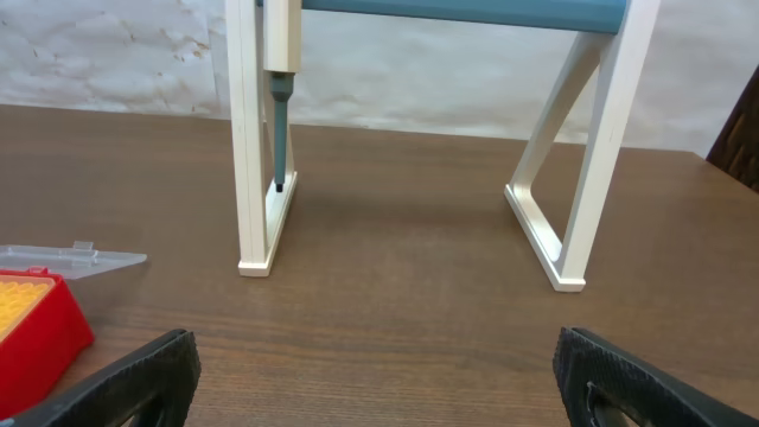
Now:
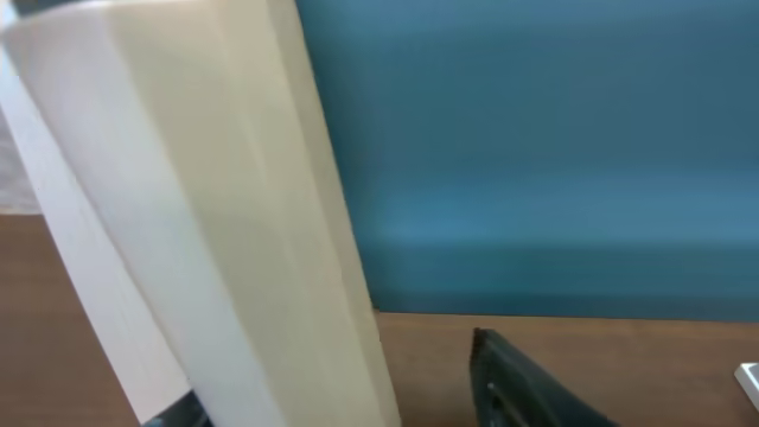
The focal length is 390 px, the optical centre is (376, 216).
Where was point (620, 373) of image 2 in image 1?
[453, 194]
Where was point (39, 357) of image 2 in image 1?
[54, 172]
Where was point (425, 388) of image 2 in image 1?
on the gripper
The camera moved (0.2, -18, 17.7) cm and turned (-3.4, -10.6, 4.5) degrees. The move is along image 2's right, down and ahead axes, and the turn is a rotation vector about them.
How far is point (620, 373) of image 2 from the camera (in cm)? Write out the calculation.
Same point in image 1: (453, 194)
Lens distortion: small
With the camera's turn undone = (453, 194) rotated by (3.4, 10.6, -4.5) degrees = (529, 159)
Disparity in y = 159 - 373 = -214 px
Pixels from centre = 159 - 216 = -57 px
Depth = (focal length · move down - pixels from centre · move ahead) / disparity = (390 · (-18) - (-57) · 17.7) / (-214) = (-7020 - (-1008.9)) / (-214) = -6011.1 / (-214) = 28.1 cm
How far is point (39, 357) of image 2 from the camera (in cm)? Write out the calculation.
Same point in image 1: (54, 172)
Lens distortion: small
With the camera's turn undone = (54, 172) rotated by (3.4, 10.6, -4.5) degrees = (156, 175)
Disparity in y = 175 - 357 = -182 px
Pixels from centre = 175 - 216 = -41 px
Depth = (focal length · move down - pixels from centre · move ahead) / disparity = (390 · (-18) - (-41) · 17.7) / (-182) = (-7020 - (-725.7)) / (-182) = -6294.3 / (-182) = 34.6 cm
